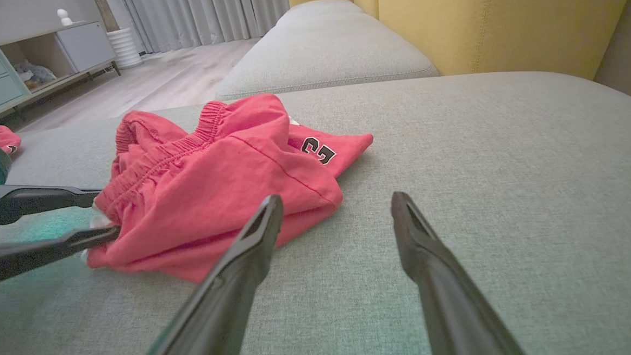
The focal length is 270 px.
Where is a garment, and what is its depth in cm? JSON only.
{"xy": [193, 180], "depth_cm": 16.5}
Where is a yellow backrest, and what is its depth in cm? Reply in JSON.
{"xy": [492, 17], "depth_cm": 49.9}
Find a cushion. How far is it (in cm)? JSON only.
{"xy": [529, 155], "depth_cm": 23.3}
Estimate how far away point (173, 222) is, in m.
0.160
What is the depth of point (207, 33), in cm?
337.8
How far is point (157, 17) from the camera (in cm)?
323.4
